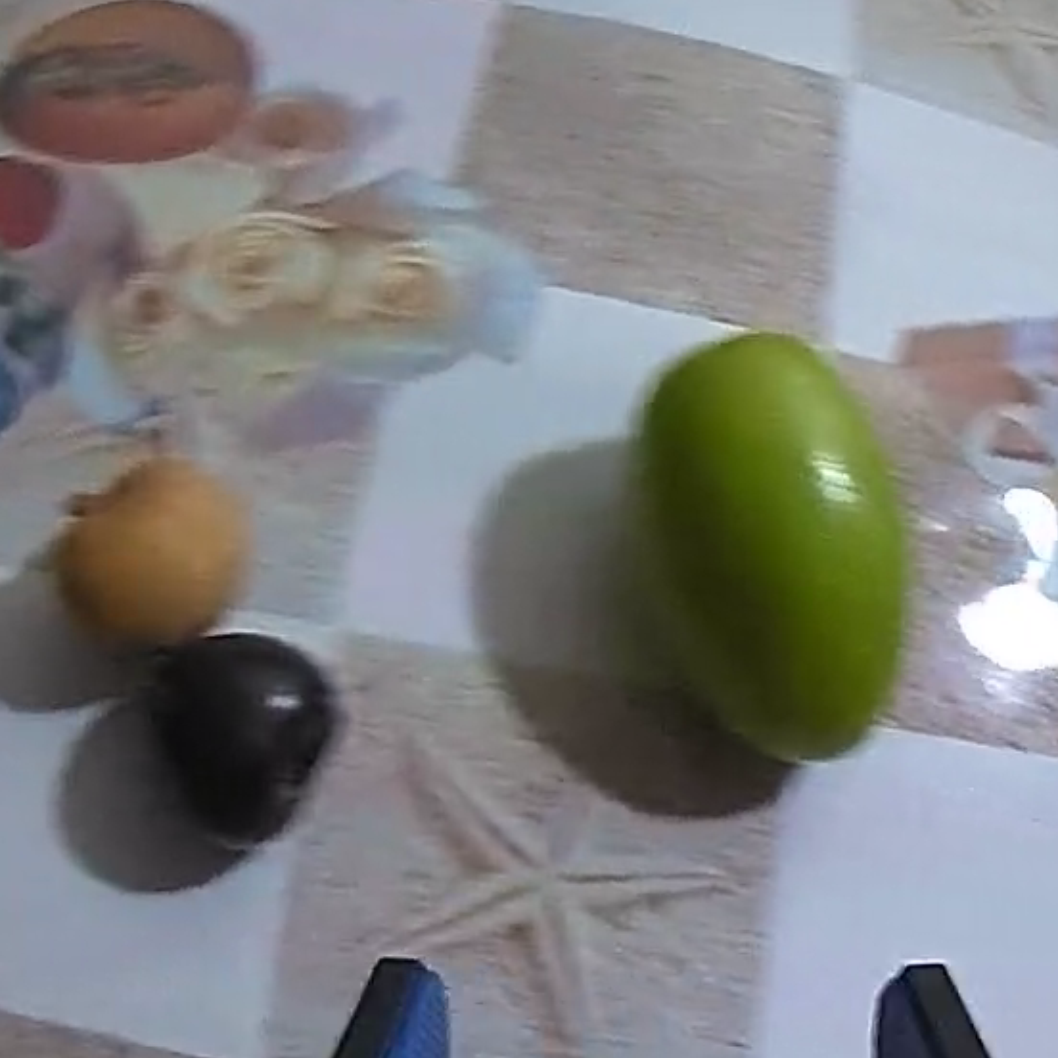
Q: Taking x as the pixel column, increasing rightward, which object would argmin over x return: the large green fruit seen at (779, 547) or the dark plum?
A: the dark plum
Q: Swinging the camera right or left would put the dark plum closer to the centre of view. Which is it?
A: left
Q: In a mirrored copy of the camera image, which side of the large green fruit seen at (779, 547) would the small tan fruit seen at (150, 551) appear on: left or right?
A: right
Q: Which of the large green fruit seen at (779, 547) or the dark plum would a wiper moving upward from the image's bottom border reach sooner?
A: the dark plum
